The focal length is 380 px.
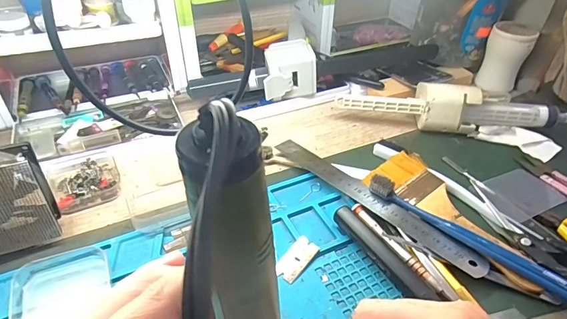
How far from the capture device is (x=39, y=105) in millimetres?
473

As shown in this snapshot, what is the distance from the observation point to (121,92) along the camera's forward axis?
1.538ft

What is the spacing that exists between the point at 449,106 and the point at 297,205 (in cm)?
20.6

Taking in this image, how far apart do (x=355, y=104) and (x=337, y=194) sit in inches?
5.29

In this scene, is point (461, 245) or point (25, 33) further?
point (25, 33)

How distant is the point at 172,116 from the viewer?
466 mm

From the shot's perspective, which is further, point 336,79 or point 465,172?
point 336,79

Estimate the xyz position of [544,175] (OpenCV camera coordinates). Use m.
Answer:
(0.265, 0.017, 0.391)

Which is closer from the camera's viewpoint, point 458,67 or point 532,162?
point 532,162

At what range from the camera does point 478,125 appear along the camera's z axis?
0.438 m

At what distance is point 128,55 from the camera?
0.555m

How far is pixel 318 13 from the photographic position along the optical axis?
0.542m

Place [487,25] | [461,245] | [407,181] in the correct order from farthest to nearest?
[487,25] > [407,181] > [461,245]

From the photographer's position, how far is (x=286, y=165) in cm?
40.3

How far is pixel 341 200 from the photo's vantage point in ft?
1.186

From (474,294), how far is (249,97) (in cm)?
32.8

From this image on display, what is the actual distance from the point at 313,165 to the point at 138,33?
25.7cm

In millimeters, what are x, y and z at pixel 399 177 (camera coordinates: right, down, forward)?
(112, 17, 370)

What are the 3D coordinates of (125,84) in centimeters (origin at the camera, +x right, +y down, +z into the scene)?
(-19.9, -9.4, 48.3)

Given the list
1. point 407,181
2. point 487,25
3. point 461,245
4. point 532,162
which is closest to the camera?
point 461,245

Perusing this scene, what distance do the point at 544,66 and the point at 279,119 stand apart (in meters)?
0.350

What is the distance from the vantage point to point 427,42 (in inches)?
21.33

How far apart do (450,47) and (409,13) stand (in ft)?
0.512
